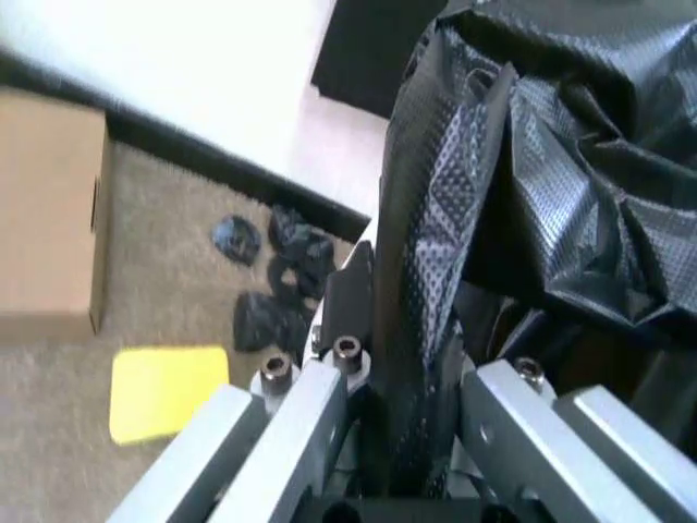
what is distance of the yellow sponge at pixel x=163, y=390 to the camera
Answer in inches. 14.2 inches
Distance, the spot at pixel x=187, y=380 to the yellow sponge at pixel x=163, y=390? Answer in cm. 2.3 centimetres
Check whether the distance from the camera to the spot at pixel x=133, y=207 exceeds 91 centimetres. nope
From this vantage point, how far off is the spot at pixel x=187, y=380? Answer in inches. 14.6 inches
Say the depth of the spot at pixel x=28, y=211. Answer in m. 0.332 metres
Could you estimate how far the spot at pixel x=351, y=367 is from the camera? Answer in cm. 9.3 centimetres
